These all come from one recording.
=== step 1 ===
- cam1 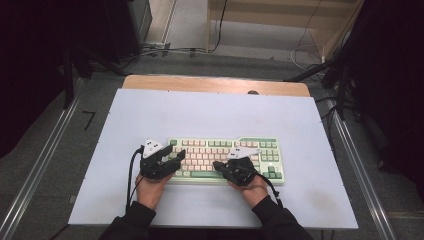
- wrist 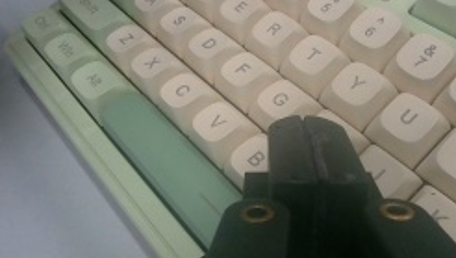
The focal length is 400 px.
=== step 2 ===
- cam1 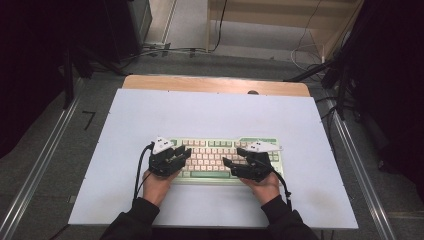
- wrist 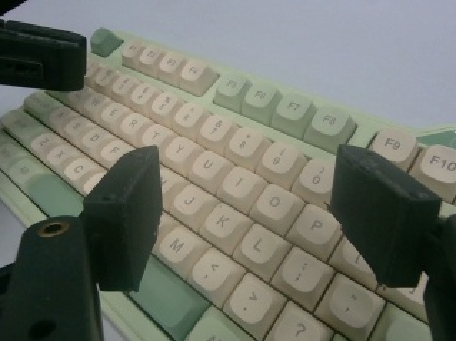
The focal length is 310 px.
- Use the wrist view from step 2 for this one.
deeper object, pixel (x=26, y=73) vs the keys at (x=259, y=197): pixel (x=26, y=73)
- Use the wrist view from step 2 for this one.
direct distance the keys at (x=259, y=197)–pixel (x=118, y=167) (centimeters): 6.6
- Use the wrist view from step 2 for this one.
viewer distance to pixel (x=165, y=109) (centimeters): 17.2
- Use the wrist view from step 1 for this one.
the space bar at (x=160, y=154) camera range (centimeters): 12.9
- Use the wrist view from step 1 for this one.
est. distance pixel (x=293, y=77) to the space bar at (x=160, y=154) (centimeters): 5.0
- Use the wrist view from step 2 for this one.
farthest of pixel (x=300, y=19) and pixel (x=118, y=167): pixel (x=300, y=19)
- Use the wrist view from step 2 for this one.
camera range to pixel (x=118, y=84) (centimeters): 19.3
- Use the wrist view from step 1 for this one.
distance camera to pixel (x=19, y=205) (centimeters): 16.5
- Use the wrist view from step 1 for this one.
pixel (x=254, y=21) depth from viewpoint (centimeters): 14.7
